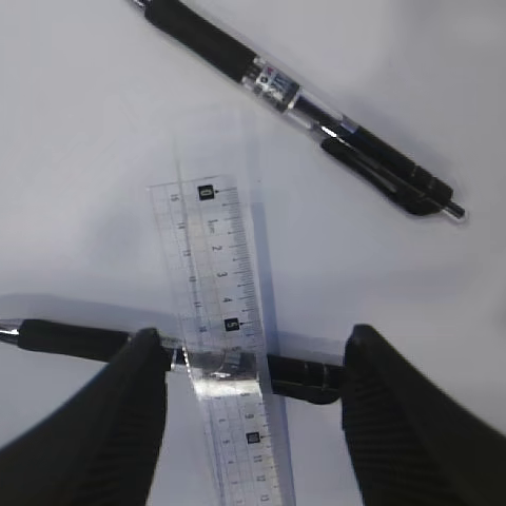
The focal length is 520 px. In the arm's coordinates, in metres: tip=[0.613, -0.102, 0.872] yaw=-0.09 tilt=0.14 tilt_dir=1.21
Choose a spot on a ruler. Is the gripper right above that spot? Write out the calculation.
Ruler: pixel (198, 213)
Where the gripper would land: (241, 255)
Offset right in the picture: about -0.014 m
Offset up in the picture: about 0.016 m
Picture right, in the arm's axes = (cos(yaw), sin(yaw)) = (cos(-0.09), sin(-0.09)) = (0.996, -0.090)
Picture up, in the arm's axes = (-sin(yaw), cos(yaw)) = (0.090, 0.996)
Move = offset right * picture right + offset up * picture up = -0.014 * (0.996, -0.090) + 0.016 * (0.090, 0.996) = (-0.013, 0.017) m
Target = tip + move = (0.613, -0.102) + (-0.013, 0.017) = (0.600, -0.085) m
Length of the move = sqrt((-0.013)^2 + 0.017^2) = 0.021 m
Lined up (within 0.02 m)? 0.021 >= 0.02, so no
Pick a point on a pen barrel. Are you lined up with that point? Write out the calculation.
Pen barrel: pixel (231, 57)
Where the gripper would land: (241, 255)
Offset right in the picture: about -0.003 m
Offset up in the picture: about 0.065 m
Picture right, in the arm's axes = (cos(yaw), sin(yaw)) = (cos(-0.09), sin(-0.09)) = (0.996, -0.090)
Picture up, in the arm's axes = (-sin(yaw), cos(yaw)) = (0.090, 0.996)
Move = offset right * picture right + offset up * picture up = -0.003 * (0.996, -0.090) + 0.065 * (0.090, 0.996) = (0.003, 0.065) m
Target = tip + move = (0.613, -0.102) + (0.003, 0.065) = (0.616, -0.037) m
Length of the move = sqrt(0.003^2 + 0.065^2) = 0.065 m
Lined up (within 0.02 m)? 0.065 >= 0.02, so no
